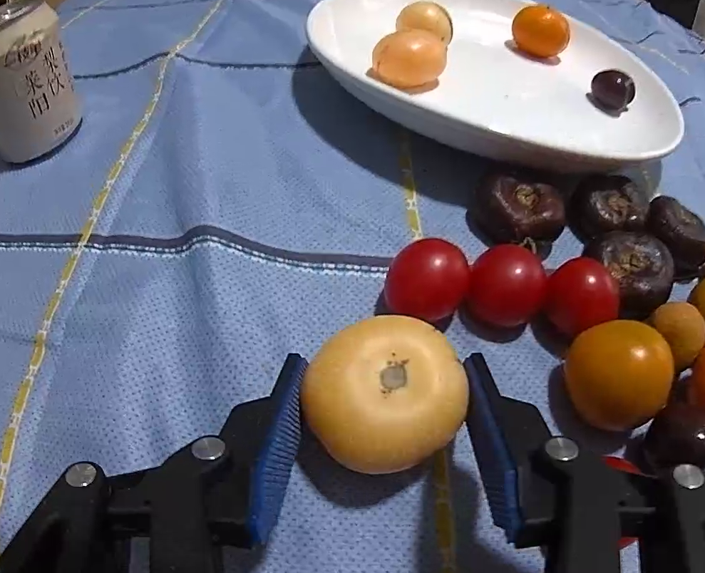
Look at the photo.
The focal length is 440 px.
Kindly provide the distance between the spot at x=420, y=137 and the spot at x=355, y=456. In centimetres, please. 17.7 centimeters
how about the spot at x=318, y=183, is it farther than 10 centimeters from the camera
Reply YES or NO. YES
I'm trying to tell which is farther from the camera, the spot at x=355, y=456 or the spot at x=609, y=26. the spot at x=609, y=26
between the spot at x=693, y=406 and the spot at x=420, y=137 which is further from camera the spot at x=420, y=137
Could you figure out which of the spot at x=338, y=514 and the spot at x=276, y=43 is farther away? the spot at x=276, y=43
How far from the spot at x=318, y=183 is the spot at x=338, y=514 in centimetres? 14.1 centimeters
